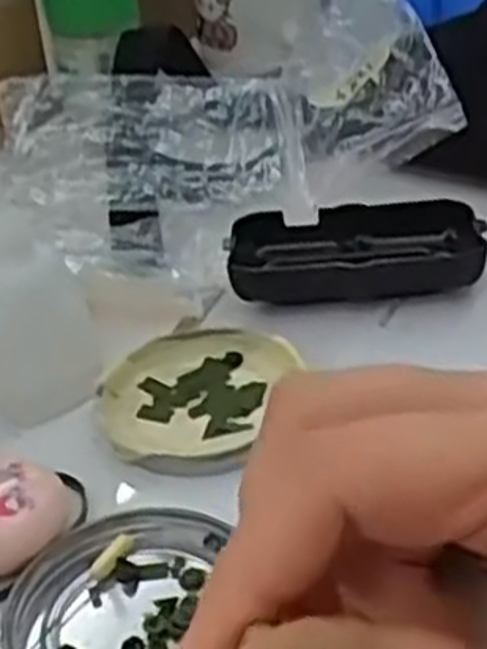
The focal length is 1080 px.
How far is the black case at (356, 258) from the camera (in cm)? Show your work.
Edges: (226, 260), (486, 245)
Real size ≈ 11.7 cm
Size in pixels = √((486 - 226)² + (260 - 245)²) = 260 px
Depth = focal length × real size / size in pixels = 1080 × 11.7 / 260 = 48.6 cm
